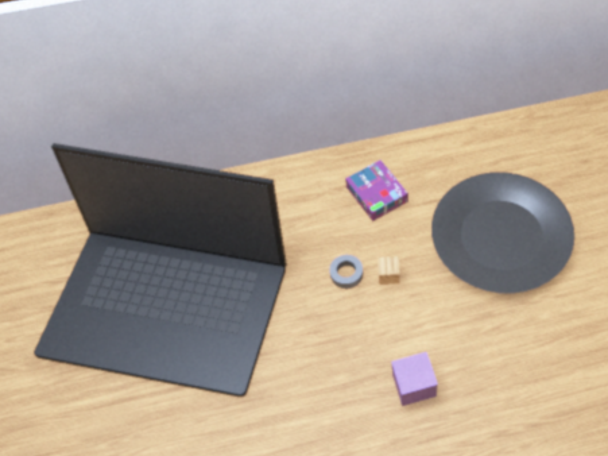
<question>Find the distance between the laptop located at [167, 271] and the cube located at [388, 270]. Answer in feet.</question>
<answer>roughly 1.2 feet</answer>
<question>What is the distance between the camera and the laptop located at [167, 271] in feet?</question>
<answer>Depth: 4.7 feet.</answer>
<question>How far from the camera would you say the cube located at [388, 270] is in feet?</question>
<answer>It's roughly 4.4 feet from the lens.</answer>
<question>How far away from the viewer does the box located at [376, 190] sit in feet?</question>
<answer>I'd estimate 4.7 feet.</answer>
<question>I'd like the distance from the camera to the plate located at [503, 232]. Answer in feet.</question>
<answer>4.6 feet from the camera.</answer>
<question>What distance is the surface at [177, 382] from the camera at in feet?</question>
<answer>Maybe 4.3 feet.</answer>
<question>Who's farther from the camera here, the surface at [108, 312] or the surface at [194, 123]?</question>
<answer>The surface at [194, 123], by depth.</answer>
